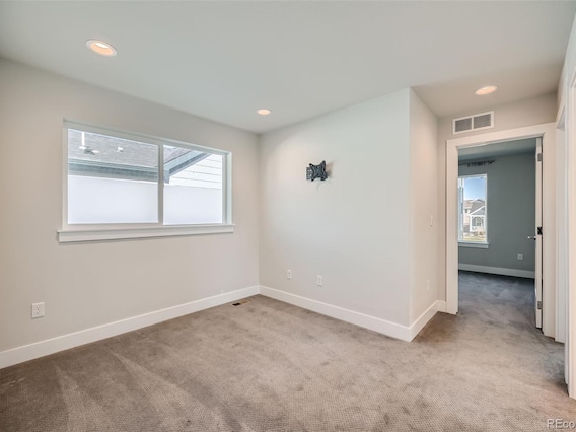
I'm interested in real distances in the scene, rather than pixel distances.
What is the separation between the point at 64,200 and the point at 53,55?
1.18m

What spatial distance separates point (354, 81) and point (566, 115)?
157cm

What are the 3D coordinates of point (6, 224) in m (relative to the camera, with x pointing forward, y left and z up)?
(2.16, 2.23, -0.07)

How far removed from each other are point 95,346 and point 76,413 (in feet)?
3.10

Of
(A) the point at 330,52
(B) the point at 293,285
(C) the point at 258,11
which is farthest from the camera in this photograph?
(B) the point at 293,285

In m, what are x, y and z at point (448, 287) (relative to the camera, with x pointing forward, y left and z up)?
(3.41, -2.01, -0.90)

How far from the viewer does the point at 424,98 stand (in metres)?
2.89

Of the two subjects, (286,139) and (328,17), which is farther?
(286,139)

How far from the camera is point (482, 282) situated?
4971 millimetres

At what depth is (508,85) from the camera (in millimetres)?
2567

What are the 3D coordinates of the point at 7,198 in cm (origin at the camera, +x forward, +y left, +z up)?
(217, 223, 14)

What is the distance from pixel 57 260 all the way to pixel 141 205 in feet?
2.96

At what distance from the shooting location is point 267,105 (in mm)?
3088

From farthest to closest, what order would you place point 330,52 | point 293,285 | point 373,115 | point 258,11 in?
point 293,285 → point 373,115 → point 330,52 → point 258,11

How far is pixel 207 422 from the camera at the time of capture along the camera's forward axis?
1614 millimetres

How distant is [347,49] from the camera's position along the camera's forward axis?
80.2 inches

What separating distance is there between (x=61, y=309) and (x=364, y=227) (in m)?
3.00

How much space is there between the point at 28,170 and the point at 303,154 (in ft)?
8.99

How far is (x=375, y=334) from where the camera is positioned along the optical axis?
279 centimetres

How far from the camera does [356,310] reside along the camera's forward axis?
3045mm

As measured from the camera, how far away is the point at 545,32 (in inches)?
72.3

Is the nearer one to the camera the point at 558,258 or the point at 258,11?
the point at 258,11

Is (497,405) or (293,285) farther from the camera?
(293,285)
